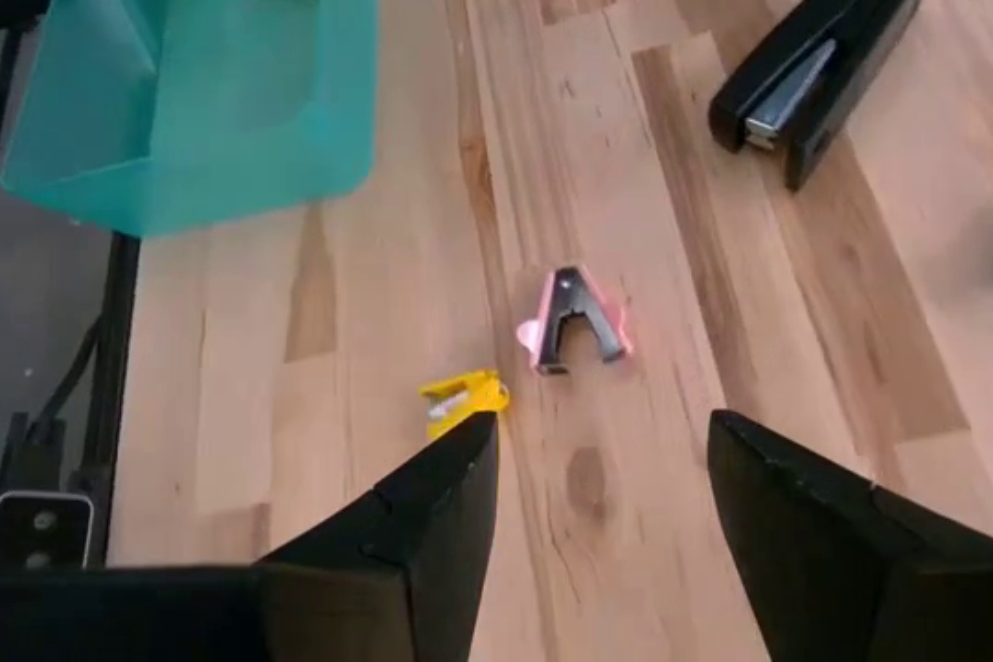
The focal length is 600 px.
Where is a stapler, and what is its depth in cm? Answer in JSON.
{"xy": [798, 81], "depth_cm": 27.1}
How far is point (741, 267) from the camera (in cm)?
27.3
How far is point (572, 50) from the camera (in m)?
0.340
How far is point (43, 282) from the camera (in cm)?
40.2
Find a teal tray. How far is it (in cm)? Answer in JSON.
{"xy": [195, 122], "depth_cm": 39.4}
